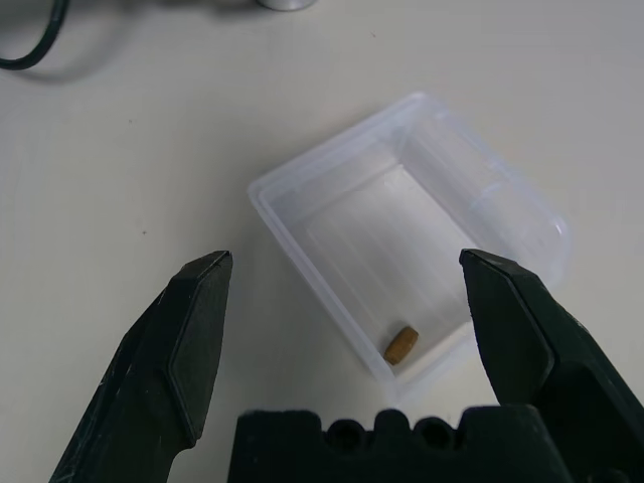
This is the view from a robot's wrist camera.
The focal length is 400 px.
Query: Measure the spot at [103, 400] to the spot at [615, 308], straight line.
(A) 39 centimeters
(B) 67 centimeters
(C) 22 centimeters
Result: (C)
Query: Between the spot at [351, 85] and the spot at [199, 294], which is at greater depth?
(A) the spot at [351, 85]
(B) the spot at [199, 294]
Result: (A)
Query: Say the depth of the spot at [103, 400].
(A) 14 centimeters
(B) 5 centimeters
(C) 10 centimeters
(D) 7 centimeters
Result: (D)
